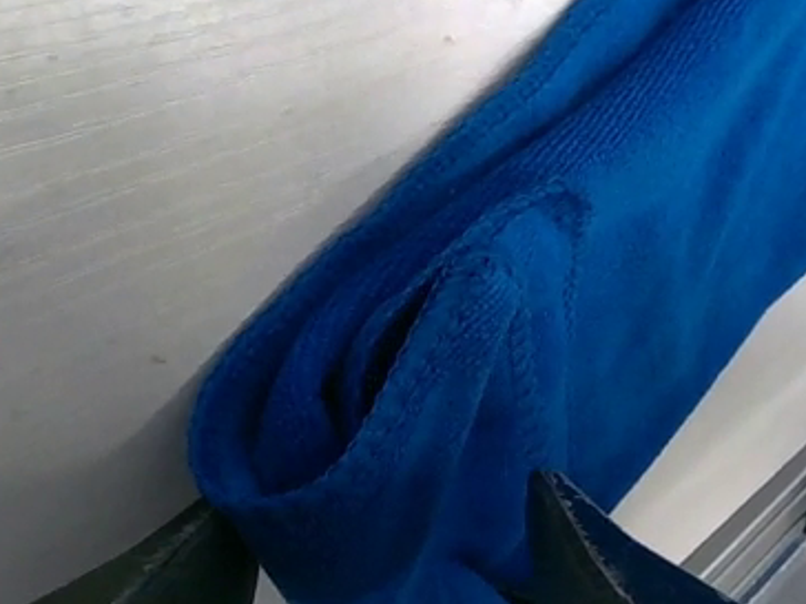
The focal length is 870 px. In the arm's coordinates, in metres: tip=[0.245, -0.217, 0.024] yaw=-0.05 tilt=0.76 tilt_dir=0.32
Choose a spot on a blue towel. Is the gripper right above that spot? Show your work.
Blue towel: pixel (548, 290)
Going straight down, the gripper lands at: (394, 479)
Error right in the picture ~ 0.038 m
Error up in the picture ~ 0.021 m
Picture right, in the arm's axes = (cos(yaw), sin(yaw)) = (cos(-0.05), sin(-0.05)) = (0.999, -0.050)
Picture up, in the arm's axes = (-sin(yaw), cos(yaw)) = (0.050, 0.999)
Move = error right * picture right + error up * picture up = 0.038 * (0.999, -0.050) + 0.021 * (0.050, 0.999) = (0.039, 0.019) m
Target = tip + move = (0.245, -0.217) + (0.039, 0.019) = (0.284, -0.198) m
Distance to move = sqrt(0.039**2 + 0.019**2) = 0.043 m
Lined up (within 0.02 m)? 0.043 >= 0.02, so no
